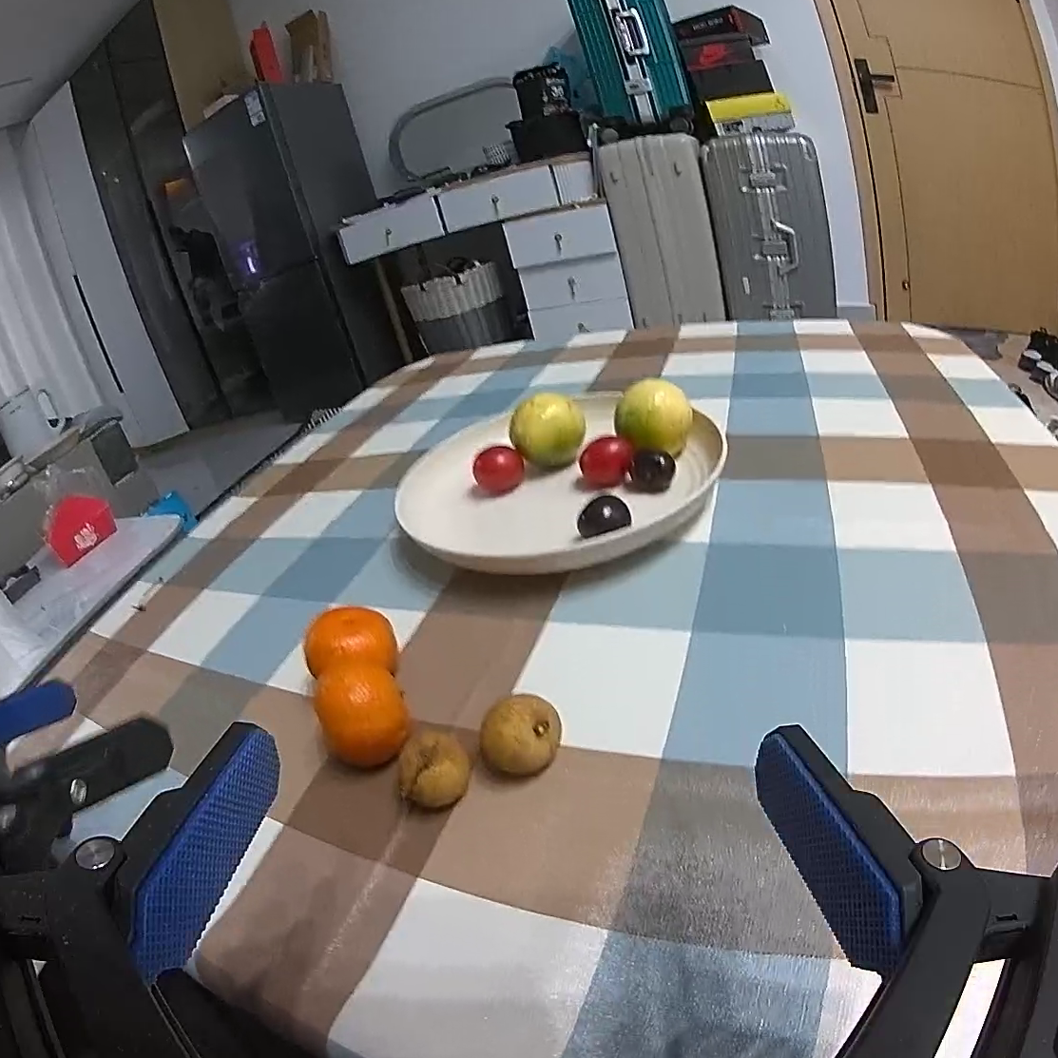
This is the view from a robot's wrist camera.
By my estimate, the cream plate near [518, 531] is 327 millimeters from the camera.
The span of the brown round fruit near [518, 733] from edge to edge is 27 millimeters.
Relative to the camera, the dark plum-like fruit near [603, 514] sits at a depth of 284 millimeters.
In camera coordinates, the brown round fruit near [518, 733] has a depth of 186 millimeters.
